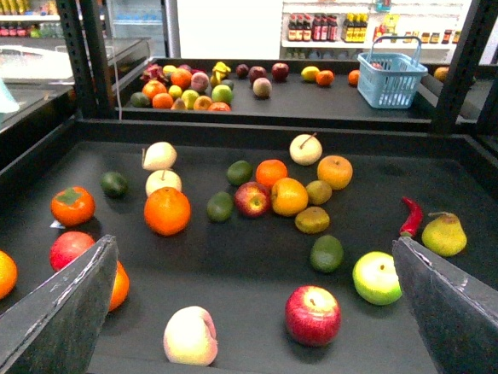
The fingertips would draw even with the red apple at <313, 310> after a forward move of 0.253m.
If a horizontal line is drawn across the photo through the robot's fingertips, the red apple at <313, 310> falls below it.
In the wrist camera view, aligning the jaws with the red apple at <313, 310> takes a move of 0.120m right and 0.352m down.
